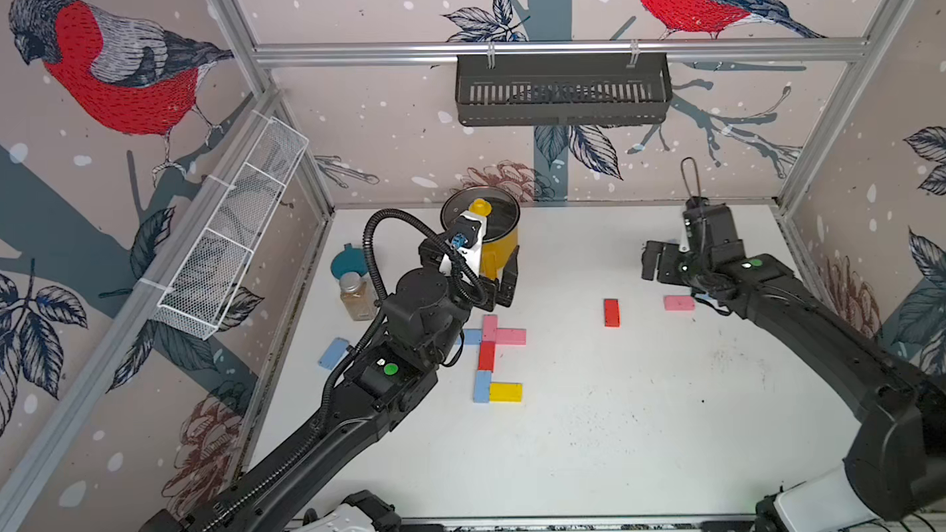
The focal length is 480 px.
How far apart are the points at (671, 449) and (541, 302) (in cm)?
38.8
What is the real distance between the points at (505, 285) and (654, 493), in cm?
45.8
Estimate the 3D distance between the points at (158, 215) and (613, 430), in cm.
82.7
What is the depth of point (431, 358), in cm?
58.5
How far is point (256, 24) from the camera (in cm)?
92.0
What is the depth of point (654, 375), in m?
0.934
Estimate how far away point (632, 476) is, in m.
0.829
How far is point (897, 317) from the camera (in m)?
0.877
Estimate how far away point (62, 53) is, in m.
0.594
